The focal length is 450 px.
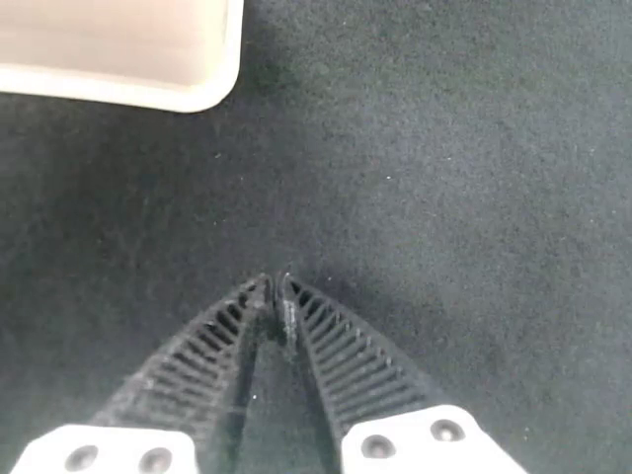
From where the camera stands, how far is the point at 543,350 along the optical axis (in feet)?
0.506

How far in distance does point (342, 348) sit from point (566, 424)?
0.103m

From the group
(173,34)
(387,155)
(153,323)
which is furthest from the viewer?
(387,155)

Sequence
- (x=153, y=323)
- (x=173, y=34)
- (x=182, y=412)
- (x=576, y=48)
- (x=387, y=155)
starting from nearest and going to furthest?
1. (x=182, y=412)
2. (x=173, y=34)
3. (x=153, y=323)
4. (x=387, y=155)
5. (x=576, y=48)

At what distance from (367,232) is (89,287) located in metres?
0.087

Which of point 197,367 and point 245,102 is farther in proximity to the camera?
point 245,102

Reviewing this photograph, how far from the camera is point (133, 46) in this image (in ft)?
0.374

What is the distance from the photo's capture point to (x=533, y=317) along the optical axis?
156mm

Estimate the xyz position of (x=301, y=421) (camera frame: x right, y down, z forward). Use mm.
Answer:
(-3, 58, 137)

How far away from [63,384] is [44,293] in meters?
0.026

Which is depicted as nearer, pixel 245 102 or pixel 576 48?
pixel 245 102

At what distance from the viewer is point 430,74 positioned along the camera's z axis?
162 mm

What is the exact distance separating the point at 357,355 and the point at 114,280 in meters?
0.078

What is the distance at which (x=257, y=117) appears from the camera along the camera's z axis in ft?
0.485

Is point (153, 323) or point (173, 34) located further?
point (153, 323)

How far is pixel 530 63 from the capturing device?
0.557 ft

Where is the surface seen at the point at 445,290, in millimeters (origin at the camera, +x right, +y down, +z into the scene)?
(46, 20, 151)

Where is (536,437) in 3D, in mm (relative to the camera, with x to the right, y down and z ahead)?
(75, 69, 150)

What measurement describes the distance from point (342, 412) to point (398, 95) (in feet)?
0.371

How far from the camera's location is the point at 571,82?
172 millimetres

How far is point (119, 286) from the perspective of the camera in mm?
133

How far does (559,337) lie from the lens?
156 millimetres

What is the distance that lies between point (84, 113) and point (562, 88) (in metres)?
0.169
